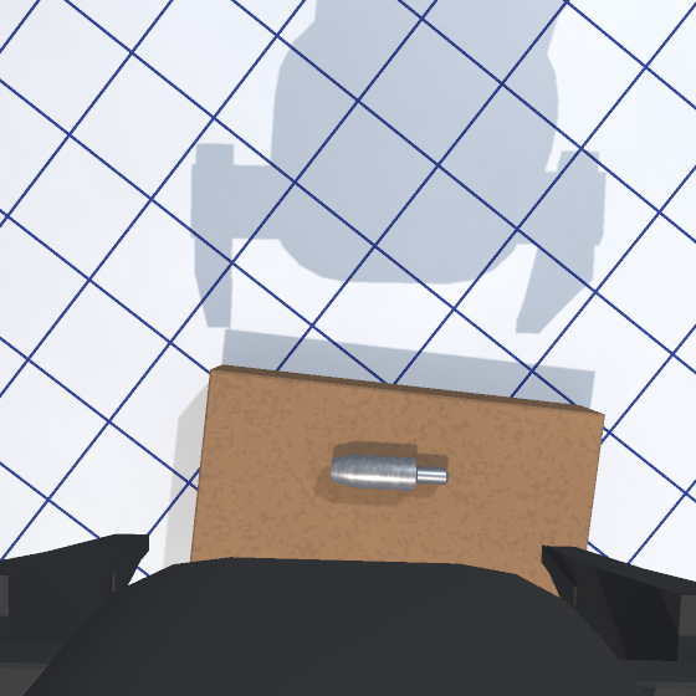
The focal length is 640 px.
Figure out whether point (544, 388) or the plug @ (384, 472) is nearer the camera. The plug @ (384, 472).
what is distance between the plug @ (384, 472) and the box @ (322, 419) 2.8 centimeters.
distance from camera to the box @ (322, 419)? 21.5 centimeters.
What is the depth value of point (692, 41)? 23.4 centimeters.
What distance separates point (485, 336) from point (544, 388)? 3.0 centimeters.
